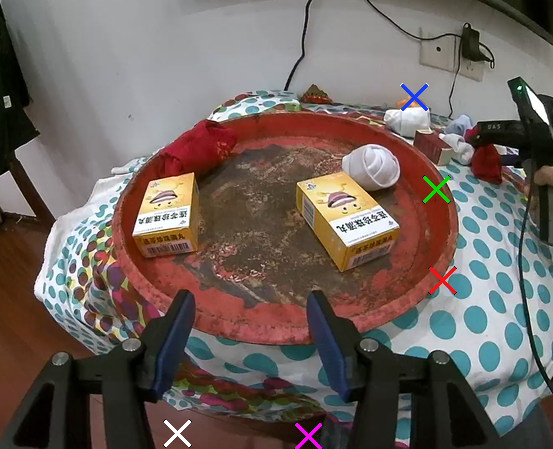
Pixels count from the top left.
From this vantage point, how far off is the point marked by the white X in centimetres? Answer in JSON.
{"value_cm": 54.1}
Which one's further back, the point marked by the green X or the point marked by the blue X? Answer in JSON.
{"value": "point marked by the blue X"}
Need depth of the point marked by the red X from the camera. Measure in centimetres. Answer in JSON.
{"value_cm": 17.6}
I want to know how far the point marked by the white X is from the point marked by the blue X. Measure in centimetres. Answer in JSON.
{"value_cm": 106.3}
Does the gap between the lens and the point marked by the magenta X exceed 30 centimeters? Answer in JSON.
{"value": true}
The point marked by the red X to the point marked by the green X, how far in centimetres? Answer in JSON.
{"value_cm": 9.0}
